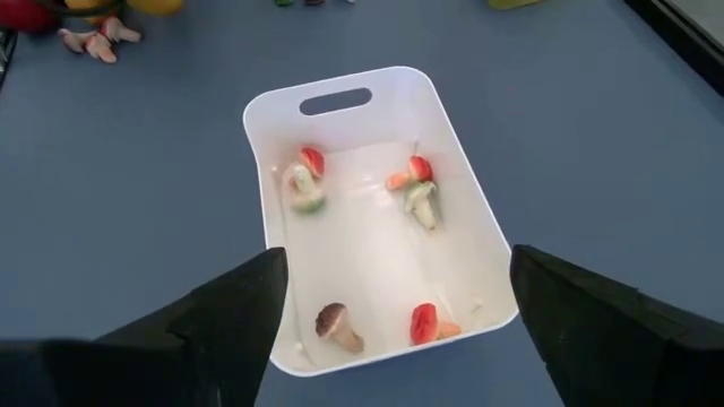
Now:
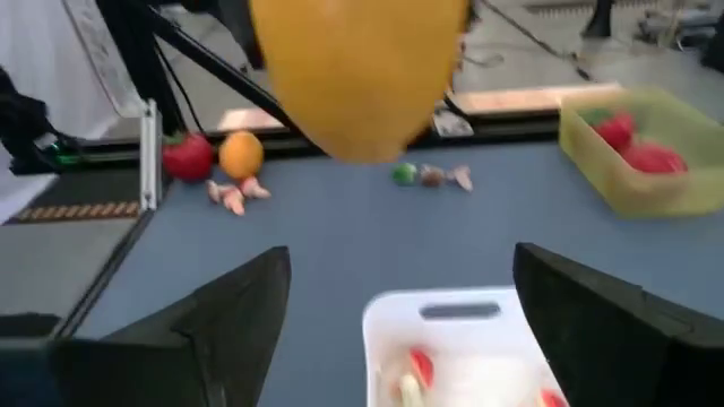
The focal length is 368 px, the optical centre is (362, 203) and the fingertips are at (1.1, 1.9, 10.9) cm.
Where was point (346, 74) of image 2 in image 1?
out of view
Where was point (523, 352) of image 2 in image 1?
[399, 133]
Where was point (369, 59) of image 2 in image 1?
out of view
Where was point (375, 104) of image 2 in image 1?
out of view
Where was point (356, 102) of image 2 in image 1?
out of view
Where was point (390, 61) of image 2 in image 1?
out of view
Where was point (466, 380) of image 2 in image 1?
[354, 167]
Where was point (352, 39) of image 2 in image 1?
out of view
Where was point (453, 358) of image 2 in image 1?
[341, 151]
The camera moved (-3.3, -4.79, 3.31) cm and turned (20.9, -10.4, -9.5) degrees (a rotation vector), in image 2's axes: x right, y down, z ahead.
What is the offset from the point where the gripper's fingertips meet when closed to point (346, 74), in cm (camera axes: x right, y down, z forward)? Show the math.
Match in image 1: out of view, so can't triangulate
Estimated depth ≈ 10.5 cm
Right of the camera = (x - centre x) · depth / focal length = (346 - 362) · 10.5 / 368 = -0.5 cm
Down from the camera = (y - centre y) · depth / focal length = (74 - 203) · 10.5 / 368 = -3.7 cm
Offset = (right, down, depth) - fingertips = (-0.5, -3.7, 10.5) - (1.1, 1.9, 10.9) = (-1.6, -5.6, -0.4) cm
Would closing now pinch that exact spot? no
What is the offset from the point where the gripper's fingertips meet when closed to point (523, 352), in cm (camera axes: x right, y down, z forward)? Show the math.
Match in image 1: (399, 133)
Lens distortion: small
Corrected for the turn = (399, 133) rotated by (-20.9, 10.4, 9.5) degrees = (469, 282)
Shift in y = 282 - 352 = -70 px
Pixels from centre = 282 - 203 = 79 px
Depth = (focal length · move down - pixels from centre · move ahead) / shift = (368 · (-4.79) - 79 · 3.31) / (-70) = (-1762.72 - 261.49) / (-70) = -2024.21 / (-70) = 28.9 cm
Right of the camera ≈ 12.8 cm
Down from the camera ≈ 11.9 cm
Offset = (right, down, depth) - fingertips = (12.8, 11.9, 28.9) - (1.1, 1.9, 10.9) = (11.7, 10.0, 18.0) cm
Would closing now pinch that exact spot? no
